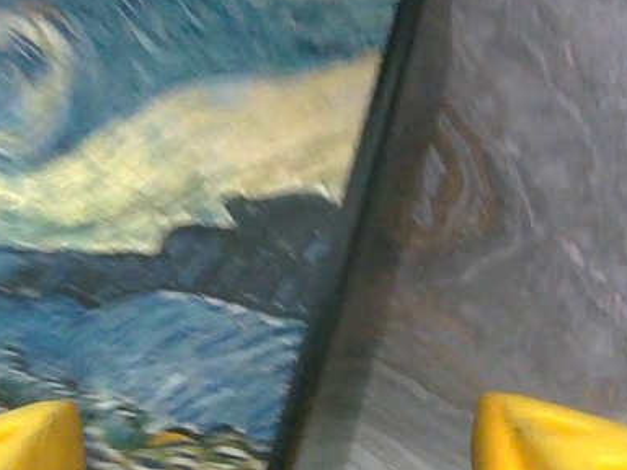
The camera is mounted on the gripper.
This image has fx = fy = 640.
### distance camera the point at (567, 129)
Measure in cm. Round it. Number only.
18

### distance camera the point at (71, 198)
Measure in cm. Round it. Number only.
11

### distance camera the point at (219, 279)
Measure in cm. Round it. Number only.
11

